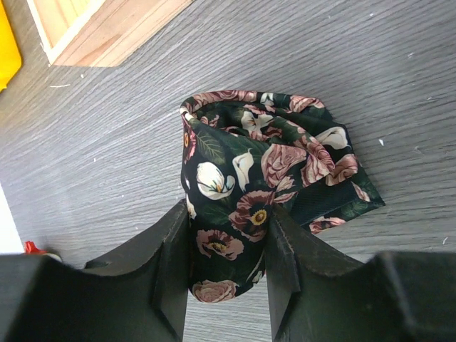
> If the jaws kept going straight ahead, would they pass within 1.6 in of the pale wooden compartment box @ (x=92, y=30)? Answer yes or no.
No
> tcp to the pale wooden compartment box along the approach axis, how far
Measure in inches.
3.5 in
